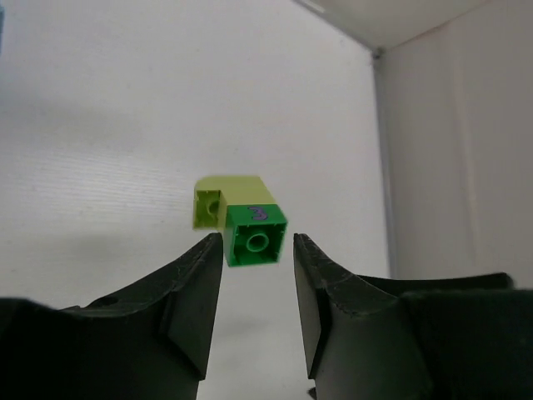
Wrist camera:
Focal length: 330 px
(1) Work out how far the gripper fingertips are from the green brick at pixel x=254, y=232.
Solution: About 18 mm.
